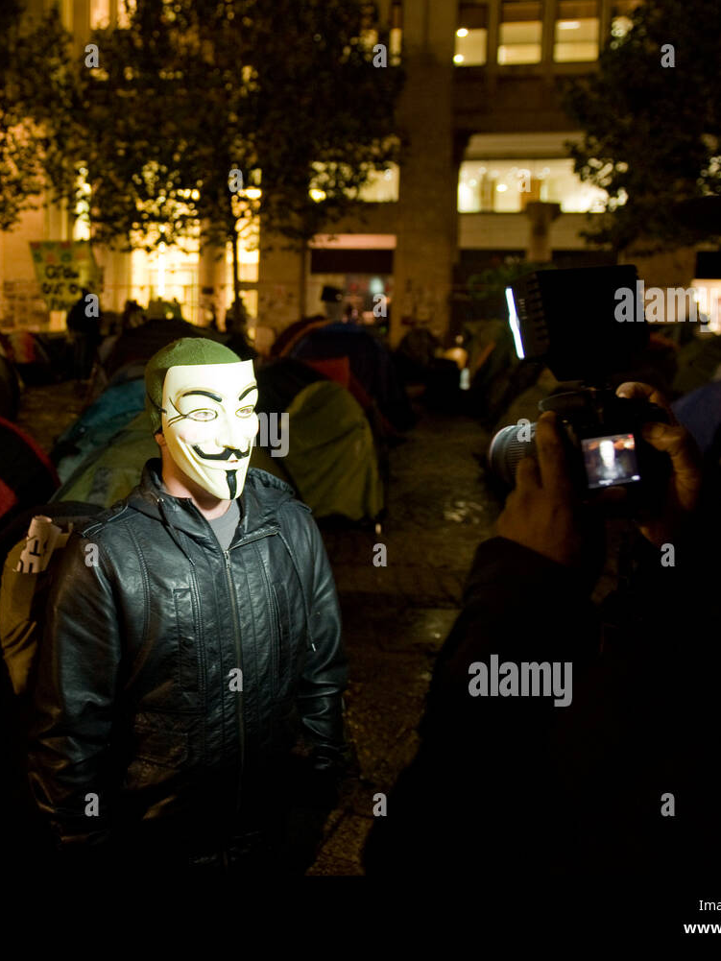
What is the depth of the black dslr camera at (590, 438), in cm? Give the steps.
Opposite edges: (488, 446), (669, 474)
Real size ≈ 30.9 cm
Apparent size = sqrt((669 - 488)^2 + (474 - 446)^2) = 183 px
Focal length ≈ 1090 px
Distance from the camera = focal length * real size / apparent size = 1090 * 30.9 / 183 = 184.0 cm
